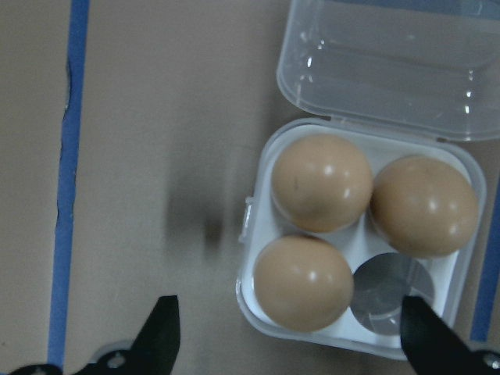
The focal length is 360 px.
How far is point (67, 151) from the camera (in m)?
0.202
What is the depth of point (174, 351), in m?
0.136
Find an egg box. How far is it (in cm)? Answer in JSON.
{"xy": [403, 80], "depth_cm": 19.3}
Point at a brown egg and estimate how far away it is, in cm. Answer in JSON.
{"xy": [302, 276], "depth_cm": 14.6}
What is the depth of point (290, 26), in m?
0.191
